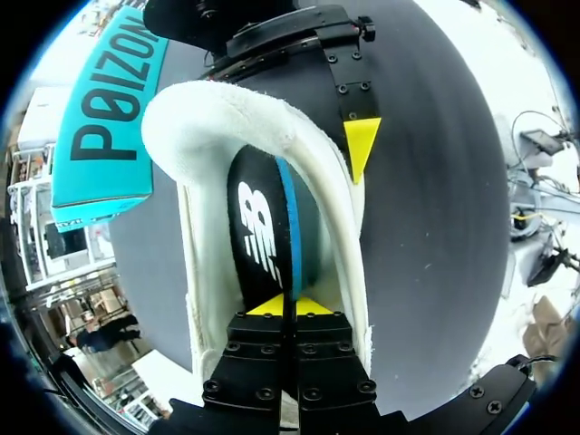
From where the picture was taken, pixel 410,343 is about 13 centimeters away.
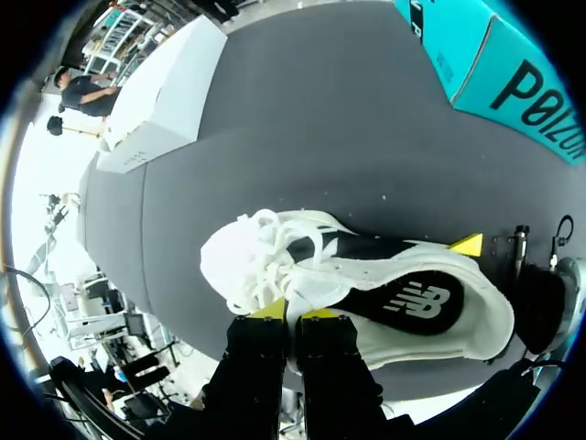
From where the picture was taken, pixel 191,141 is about 27 centimeters away.
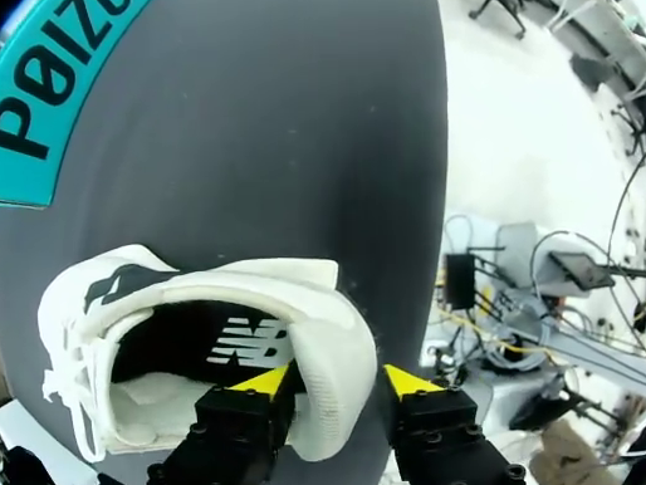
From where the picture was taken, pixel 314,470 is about 18 centimeters away.
